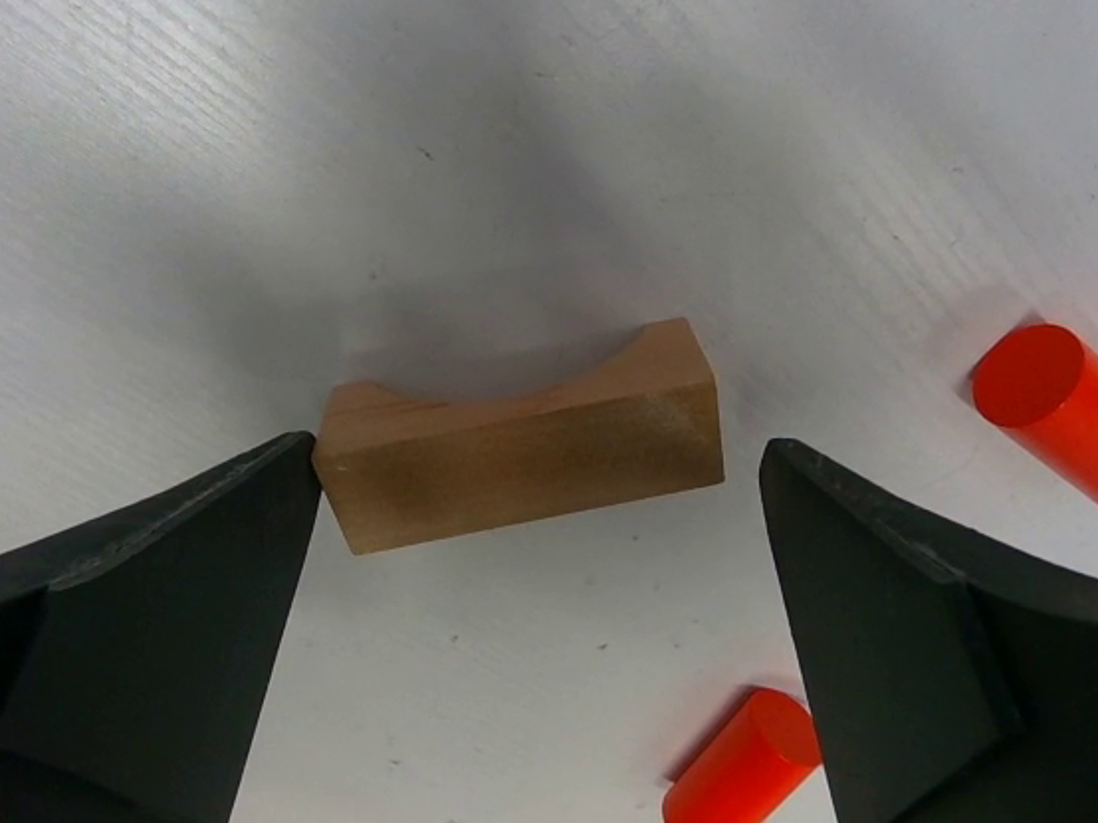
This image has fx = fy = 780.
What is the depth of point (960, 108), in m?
0.143
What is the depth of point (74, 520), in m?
0.169
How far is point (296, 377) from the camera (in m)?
0.157
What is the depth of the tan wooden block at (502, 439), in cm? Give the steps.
Real size ≈ 7.3 cm
Endpoints: (320, 476), (717, 397)
Size in pixels = sqrt((717 - 320)^2 + (476 - 397)^2) = 405 px
Distance from the camera = focal length * real size / size in pixels = 780 * 7.3 / 405 = 14.1 cm
